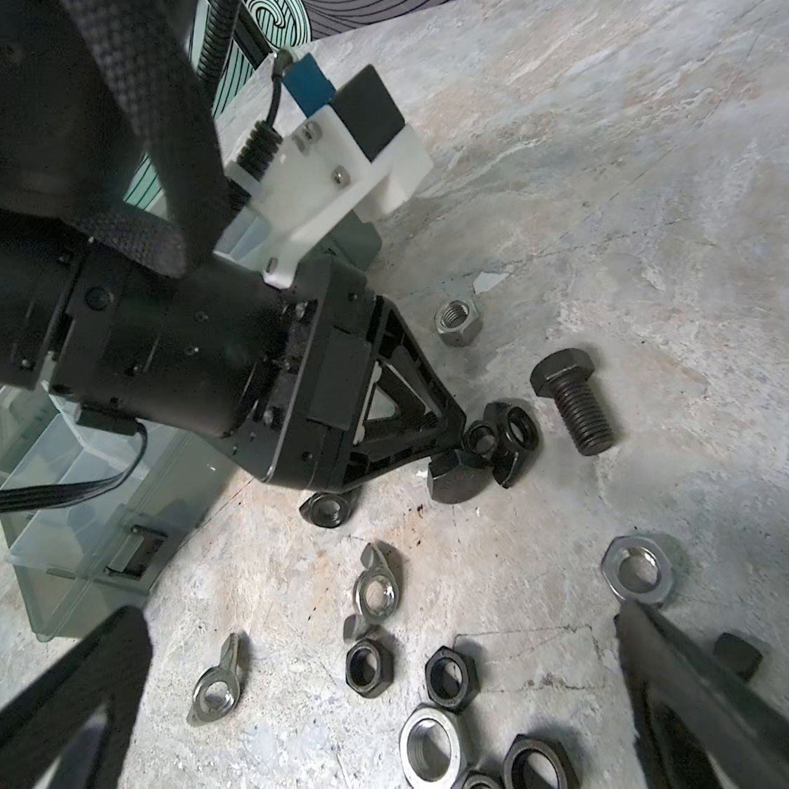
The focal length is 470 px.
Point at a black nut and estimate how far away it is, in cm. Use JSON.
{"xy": [451, 670], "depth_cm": 18.4}
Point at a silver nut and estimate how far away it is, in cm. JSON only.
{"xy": [638, 567], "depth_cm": 16.8}
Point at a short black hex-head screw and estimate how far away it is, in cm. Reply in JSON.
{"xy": [563, 371], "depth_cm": 20.1}
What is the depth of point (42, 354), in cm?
12.3
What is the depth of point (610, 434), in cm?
19.2
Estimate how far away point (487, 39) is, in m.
0.420
